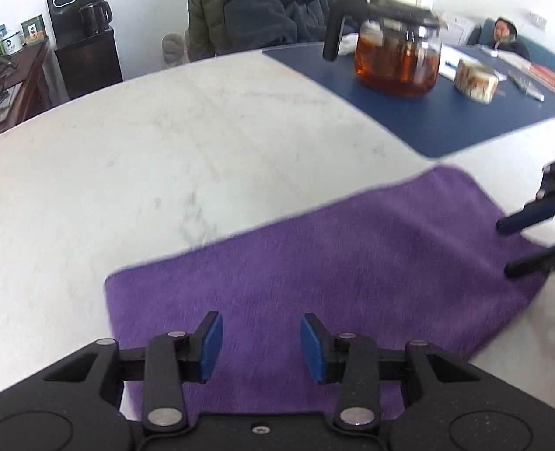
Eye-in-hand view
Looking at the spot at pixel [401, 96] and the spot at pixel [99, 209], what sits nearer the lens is the spot at pixel [99, 209].
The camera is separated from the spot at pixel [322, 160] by 30.1 cm.
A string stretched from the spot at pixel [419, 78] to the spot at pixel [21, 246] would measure 51.2 cm.
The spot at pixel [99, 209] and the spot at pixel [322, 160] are 20.8 cm apart.
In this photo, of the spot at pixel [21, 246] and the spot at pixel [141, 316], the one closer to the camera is the spot at pixel [141, 316].
